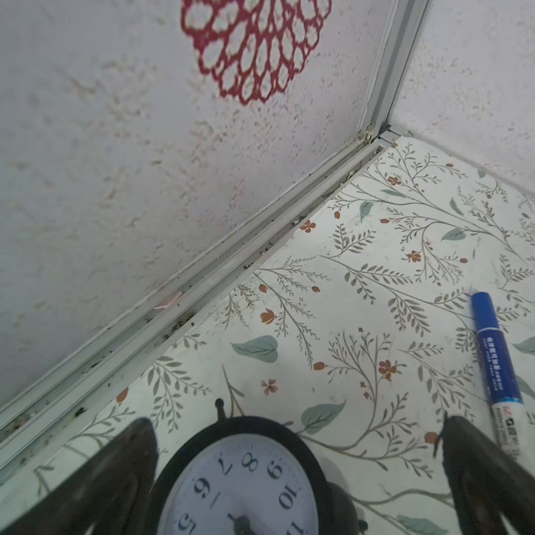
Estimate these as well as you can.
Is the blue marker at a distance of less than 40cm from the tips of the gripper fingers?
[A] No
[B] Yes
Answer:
B
